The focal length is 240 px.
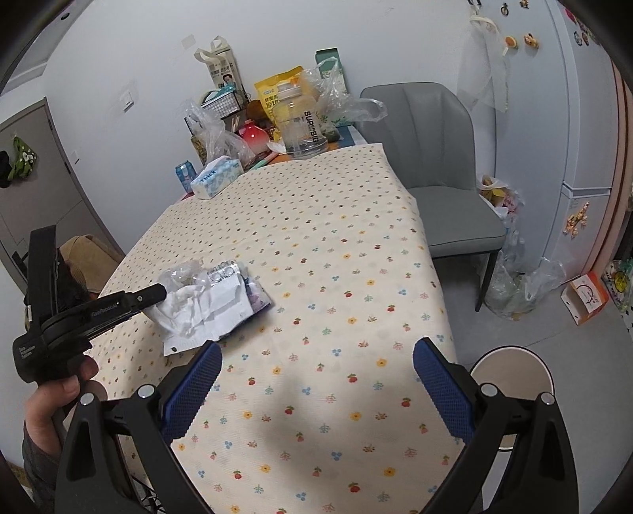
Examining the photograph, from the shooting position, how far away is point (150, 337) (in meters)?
0.272

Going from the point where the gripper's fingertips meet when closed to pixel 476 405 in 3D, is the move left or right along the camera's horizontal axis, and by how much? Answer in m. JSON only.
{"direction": "right", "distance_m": 0.052}

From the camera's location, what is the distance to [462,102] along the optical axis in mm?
767

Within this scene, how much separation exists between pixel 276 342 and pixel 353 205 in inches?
9.34

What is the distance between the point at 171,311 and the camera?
21.5 cm

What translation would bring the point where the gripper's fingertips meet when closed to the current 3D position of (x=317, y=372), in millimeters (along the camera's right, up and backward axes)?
(-1, -47, -59)

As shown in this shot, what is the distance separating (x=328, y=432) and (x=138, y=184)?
1.614 meters

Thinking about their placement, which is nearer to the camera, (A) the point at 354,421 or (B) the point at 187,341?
(A) the point at 354,421

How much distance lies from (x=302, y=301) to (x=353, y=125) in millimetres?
887

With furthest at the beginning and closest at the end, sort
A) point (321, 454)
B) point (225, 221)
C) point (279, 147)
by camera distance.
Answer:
point (279, 147), point (225, 221), point (321, 454)

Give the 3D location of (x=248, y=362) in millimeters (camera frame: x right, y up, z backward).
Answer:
(-65, -86, -211)

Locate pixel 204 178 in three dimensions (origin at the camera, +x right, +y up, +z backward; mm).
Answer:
(-306, 251, -576)

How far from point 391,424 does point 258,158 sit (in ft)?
2.615

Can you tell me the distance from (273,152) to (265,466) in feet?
2.754

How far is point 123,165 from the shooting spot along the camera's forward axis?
40.61 inches

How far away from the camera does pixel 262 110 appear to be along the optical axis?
84.7 cm

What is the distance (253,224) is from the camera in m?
0.407

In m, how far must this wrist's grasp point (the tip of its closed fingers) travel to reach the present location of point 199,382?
0.067

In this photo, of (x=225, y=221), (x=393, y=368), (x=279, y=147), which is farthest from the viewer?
(x=279, y=147)

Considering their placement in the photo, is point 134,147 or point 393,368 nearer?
point 393,368

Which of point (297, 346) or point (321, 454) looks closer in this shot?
point (321, 454)

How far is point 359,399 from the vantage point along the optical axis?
162mm

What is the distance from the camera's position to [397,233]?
286 mm

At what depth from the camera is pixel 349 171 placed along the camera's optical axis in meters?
0.465

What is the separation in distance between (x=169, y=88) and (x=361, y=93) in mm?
924

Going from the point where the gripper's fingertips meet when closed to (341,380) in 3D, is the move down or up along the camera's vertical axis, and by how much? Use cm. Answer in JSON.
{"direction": "down", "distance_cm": 4.9}

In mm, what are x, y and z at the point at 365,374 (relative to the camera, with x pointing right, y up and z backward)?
(38, -81, -175)
